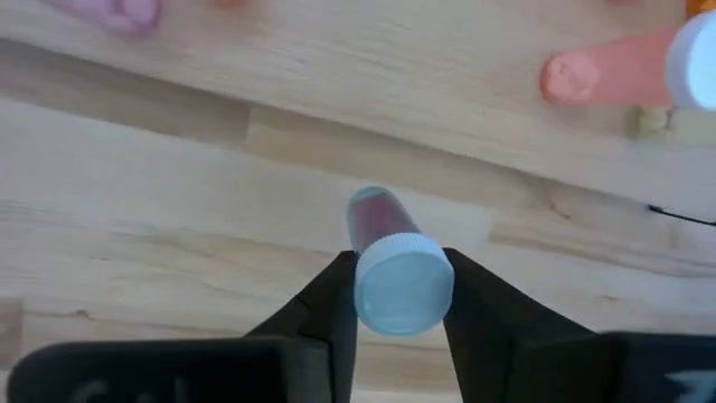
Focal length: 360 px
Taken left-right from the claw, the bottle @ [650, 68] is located 7.9 centimeters right.
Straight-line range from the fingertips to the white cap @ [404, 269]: 2.7 centimeters.
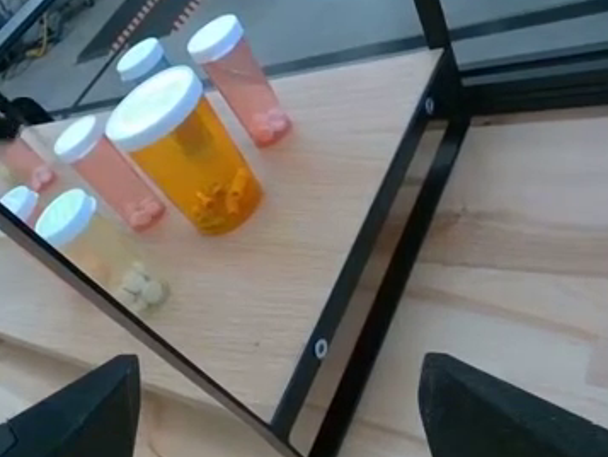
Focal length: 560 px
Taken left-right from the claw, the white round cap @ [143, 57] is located 4.7 centimeters left.
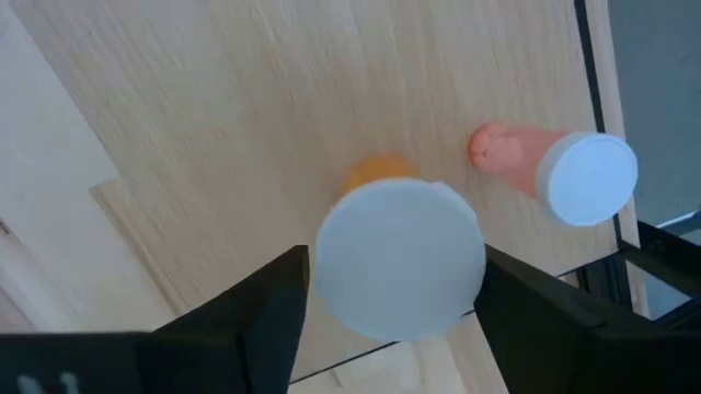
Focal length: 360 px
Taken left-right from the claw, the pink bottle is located 5.1 centimeters right.
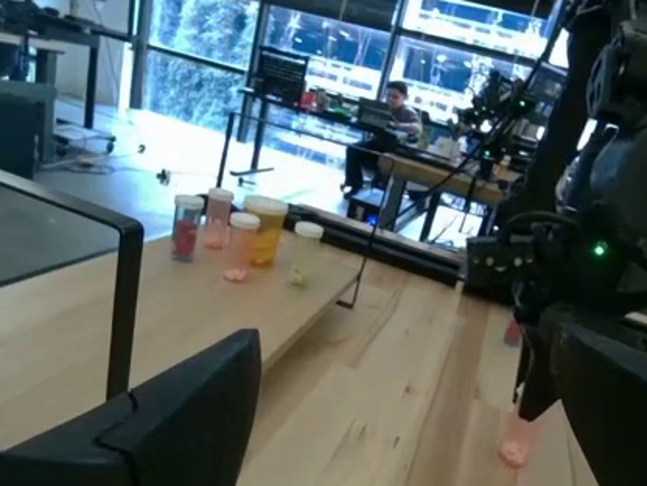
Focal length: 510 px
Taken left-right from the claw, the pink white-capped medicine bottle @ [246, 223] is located 11.8 centimeters left.
